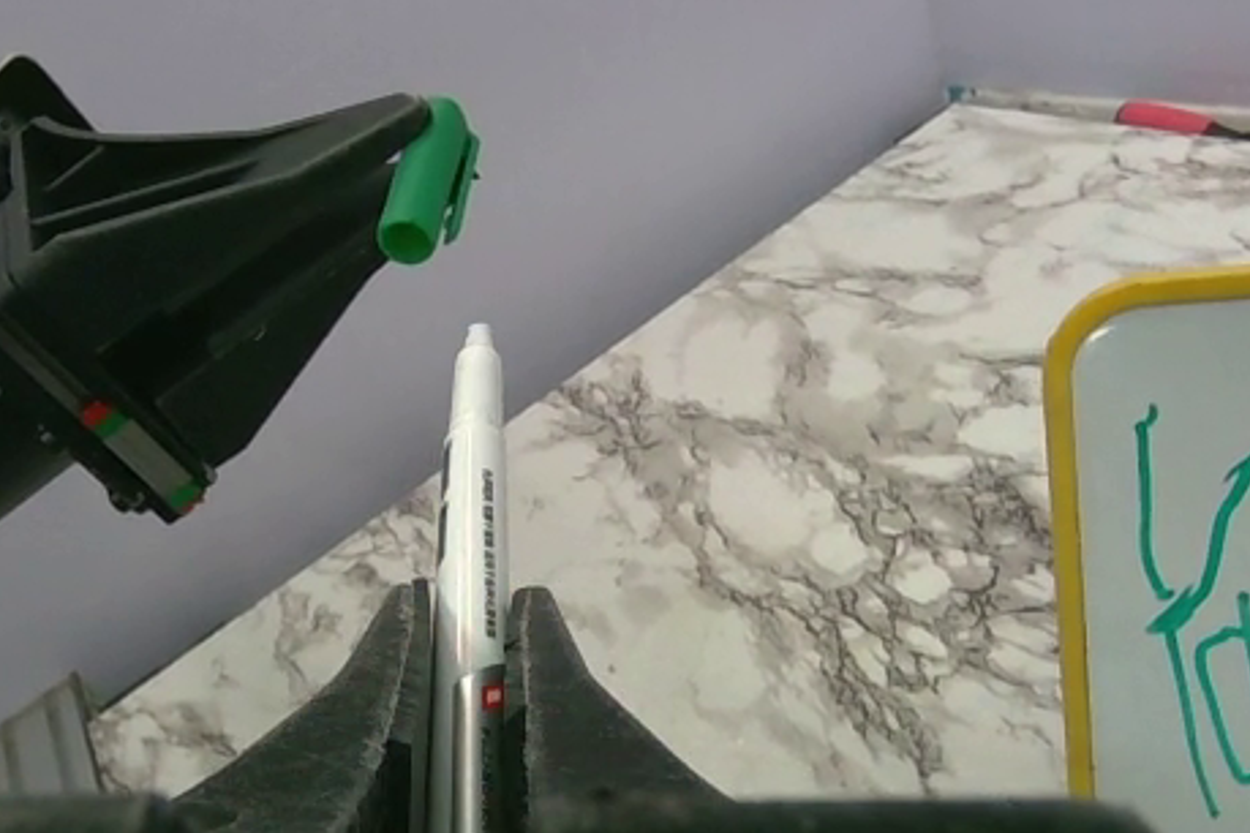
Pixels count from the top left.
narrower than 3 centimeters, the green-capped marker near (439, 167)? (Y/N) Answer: Y
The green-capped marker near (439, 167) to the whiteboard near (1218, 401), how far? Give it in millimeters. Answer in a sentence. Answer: Measured point to point, the green-capped marker near (439, 167) and the whiteboard near (1218, 401) are 162 millimeters apart.
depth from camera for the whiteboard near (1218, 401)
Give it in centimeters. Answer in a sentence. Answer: The whiteboard near (1218, 401) is at a depth of 21.2 centimeters.
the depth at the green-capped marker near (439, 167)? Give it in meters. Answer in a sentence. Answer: The green-capped marker near (439, 167) appears at a camera distance of 0.200 meters.
